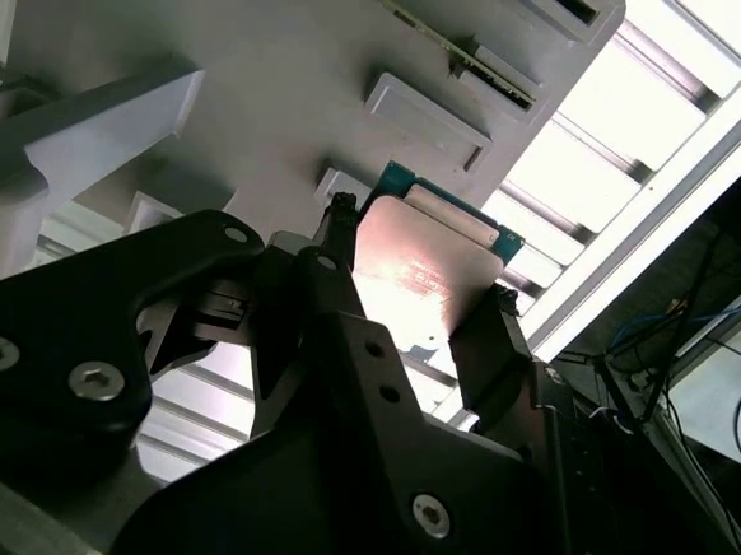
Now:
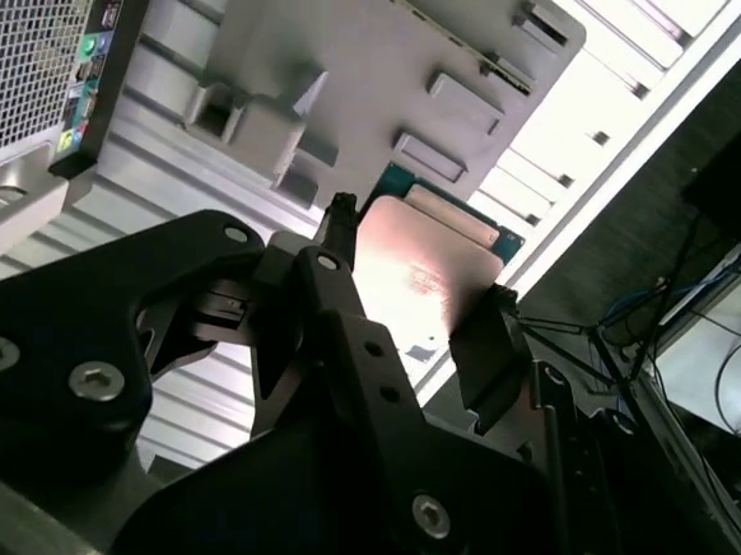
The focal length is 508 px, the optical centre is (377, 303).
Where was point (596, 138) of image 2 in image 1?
[632, 170]
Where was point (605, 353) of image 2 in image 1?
[611, 383]
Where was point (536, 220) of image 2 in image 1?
[540, 290]
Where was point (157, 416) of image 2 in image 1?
hidden
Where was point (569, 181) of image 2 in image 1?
[590, 236]
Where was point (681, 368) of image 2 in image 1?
[697, 400]
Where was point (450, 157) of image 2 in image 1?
hidden
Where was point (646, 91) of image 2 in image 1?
[715, 101]
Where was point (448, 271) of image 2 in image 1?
moved
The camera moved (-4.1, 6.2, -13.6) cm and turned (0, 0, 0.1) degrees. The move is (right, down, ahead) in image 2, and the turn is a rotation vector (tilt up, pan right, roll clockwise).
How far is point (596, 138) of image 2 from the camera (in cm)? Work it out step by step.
In image 1: (632, 170)
Lens distortion: small
Without the rotation = (632, 170) rotated by (0, 0, -0.1) degrees = (632, 170)
Disparity in x = 632 - 596 = 36 px
Pixels from centre = 632 - 377 = 255 px
Depth = (focal length · move right - pixels from centre · move ahead) / disparity = (508 · (-4.1) - 255 · (-13.6)) / 36 = (-2082.8 - (-3468)) / 36 = 1385.2 / 36 = 38.5 cm
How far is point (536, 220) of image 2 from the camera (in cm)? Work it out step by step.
In image 1: (540, 290)
Lens distortion: small
Without the rotation = (540, 290) rotated by (0, 0, -0.1) degrees = (540, 290)
Disparity in y = 290 - 220 = 70 px
Pixels from centre = 290 - 303 = -13 px
Depth = (focal length · move down - pixels from centre · move ahead) / disparity = (508 · 6.2 - (-13) · (-13.6)) / 70 = (3149.6 - 176.8) / 70 = 2972.8 / 70 = 42.5 cm
